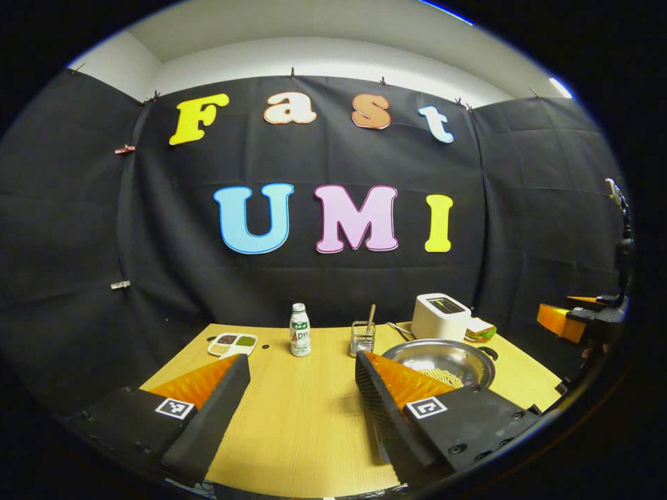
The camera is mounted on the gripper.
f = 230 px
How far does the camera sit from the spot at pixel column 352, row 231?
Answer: 90.1 cm.
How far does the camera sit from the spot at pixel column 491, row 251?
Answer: 93.2 cm.
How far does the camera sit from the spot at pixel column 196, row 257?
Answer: 79.1 cm.
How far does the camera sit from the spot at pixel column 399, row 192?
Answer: 93.0 cm.
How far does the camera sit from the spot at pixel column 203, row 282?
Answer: 79.8 cm.
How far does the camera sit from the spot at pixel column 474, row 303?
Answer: 96.3 cm.
